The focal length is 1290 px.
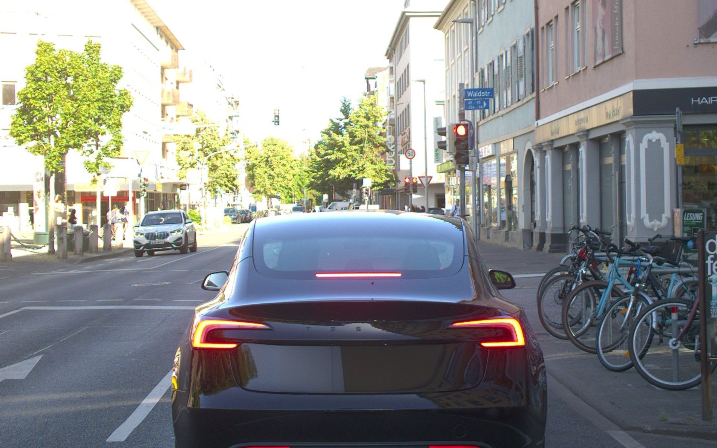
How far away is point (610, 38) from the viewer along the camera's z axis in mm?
30457

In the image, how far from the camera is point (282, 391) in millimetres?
5750

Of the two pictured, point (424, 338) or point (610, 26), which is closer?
point (424, 338)

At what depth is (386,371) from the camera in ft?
18.9

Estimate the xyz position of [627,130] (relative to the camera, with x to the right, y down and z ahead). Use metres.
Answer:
(6.08, -2.11, 29.22)

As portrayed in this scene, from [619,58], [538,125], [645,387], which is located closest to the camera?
[645,387]

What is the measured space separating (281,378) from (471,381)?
0.85 meters

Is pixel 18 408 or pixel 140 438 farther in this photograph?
pixel 18 408

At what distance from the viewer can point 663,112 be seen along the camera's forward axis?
88.8 feet

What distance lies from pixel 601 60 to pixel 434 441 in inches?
1076

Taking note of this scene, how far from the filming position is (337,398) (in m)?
5.69

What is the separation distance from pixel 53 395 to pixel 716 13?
19987 millimetres

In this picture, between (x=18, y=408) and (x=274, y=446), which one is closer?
(x=274, y=446)

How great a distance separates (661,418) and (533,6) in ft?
115

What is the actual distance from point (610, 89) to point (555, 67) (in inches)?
323

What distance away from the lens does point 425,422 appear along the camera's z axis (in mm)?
5683

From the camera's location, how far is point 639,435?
27.8ft

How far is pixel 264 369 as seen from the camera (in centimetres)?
577

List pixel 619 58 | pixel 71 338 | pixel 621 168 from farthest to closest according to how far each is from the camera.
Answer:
pixel 621 168, pixel 619 58, pixel 71 338

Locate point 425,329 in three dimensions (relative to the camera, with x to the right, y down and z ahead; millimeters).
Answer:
(296, 466, 5732)

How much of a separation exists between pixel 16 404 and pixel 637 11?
21044 mm

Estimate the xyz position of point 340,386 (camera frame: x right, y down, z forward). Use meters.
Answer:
(-0.08, 0.71, 5.69)

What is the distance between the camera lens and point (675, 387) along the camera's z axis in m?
10.0
